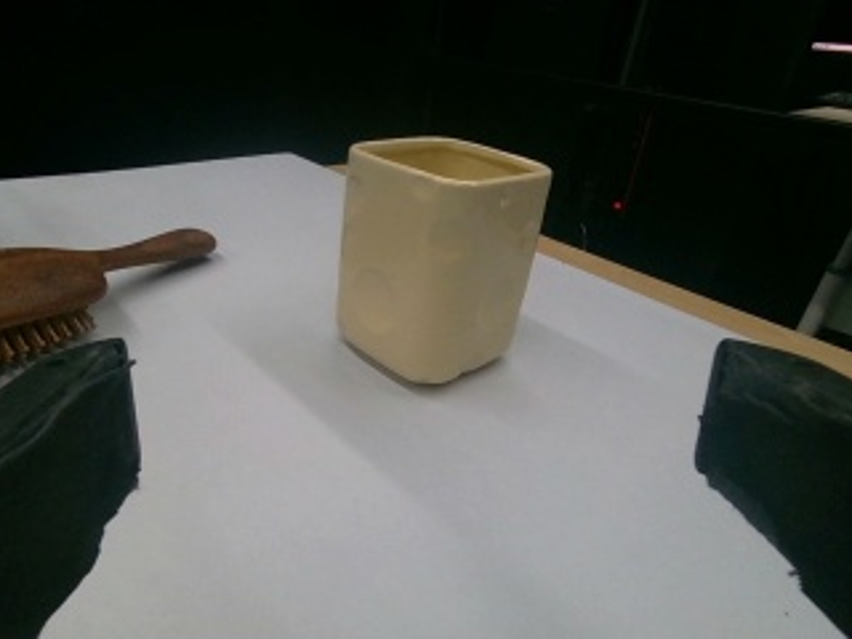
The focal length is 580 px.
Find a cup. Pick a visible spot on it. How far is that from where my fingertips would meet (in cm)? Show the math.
Where the fingertips would meet: at (412, 353), depth ≈ 11.2 cm
Cup: at (448, 195), depth ≈ 24.5 cm
Forward = object depth − fingertip depth = 24.5 − 11.2 = 13.3 cm
Right of the fingertips ≈ 2.6 cm
Down from the fingertips ≈ -5.9 cm
Straight-line distance = √(forward² + right² + down²) = √(13.3² + 2.6² + (-5.9)²) = 14.8 cm
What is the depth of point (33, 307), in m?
0.277
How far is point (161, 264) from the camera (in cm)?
40.8
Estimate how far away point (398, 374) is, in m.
0.302
